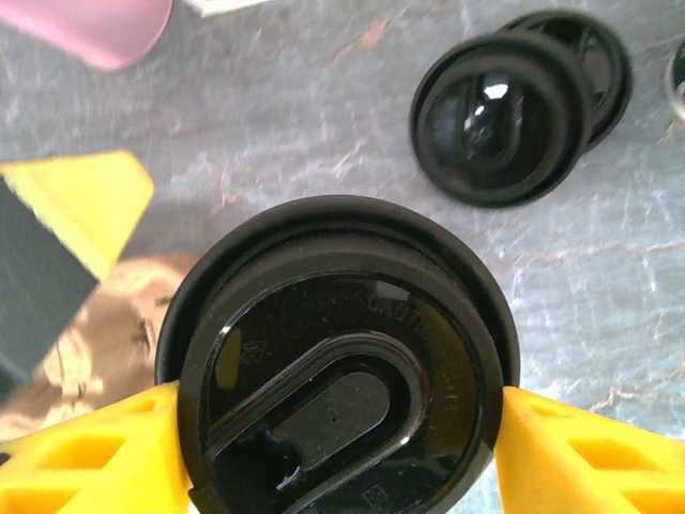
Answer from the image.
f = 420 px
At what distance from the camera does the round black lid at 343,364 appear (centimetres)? ~8.7 cm
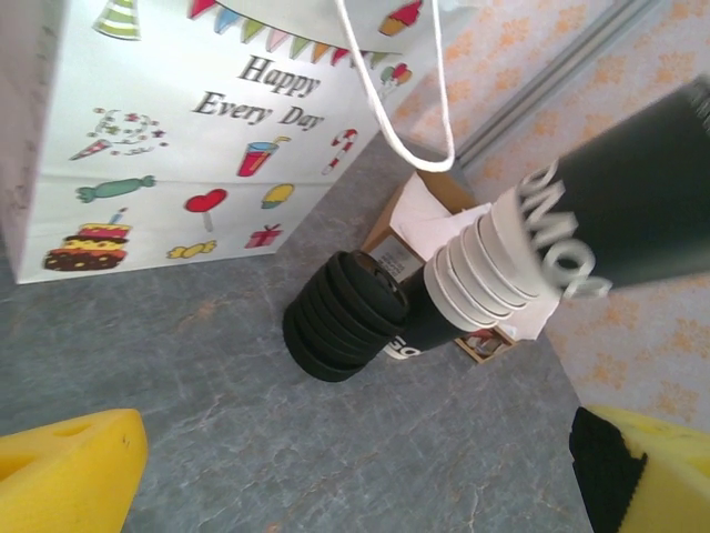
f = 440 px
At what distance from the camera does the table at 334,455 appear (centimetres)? ~35.4 cm
